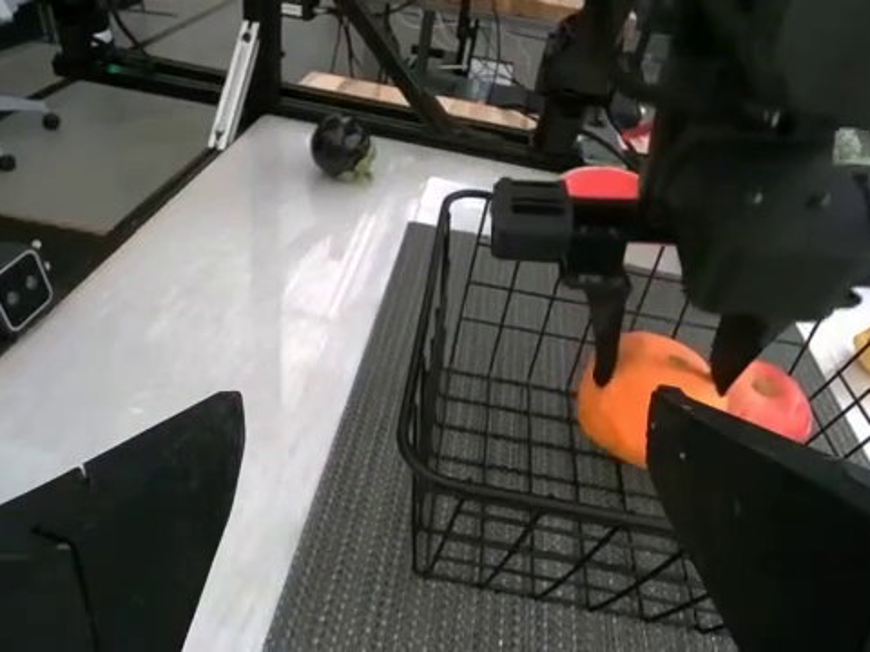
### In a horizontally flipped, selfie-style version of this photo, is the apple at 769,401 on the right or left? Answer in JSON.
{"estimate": "left"}

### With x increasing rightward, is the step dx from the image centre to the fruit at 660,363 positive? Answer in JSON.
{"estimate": "yes"}

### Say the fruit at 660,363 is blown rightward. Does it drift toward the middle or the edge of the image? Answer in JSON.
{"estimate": "the edge"}

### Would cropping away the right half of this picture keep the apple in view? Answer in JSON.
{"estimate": "no"}

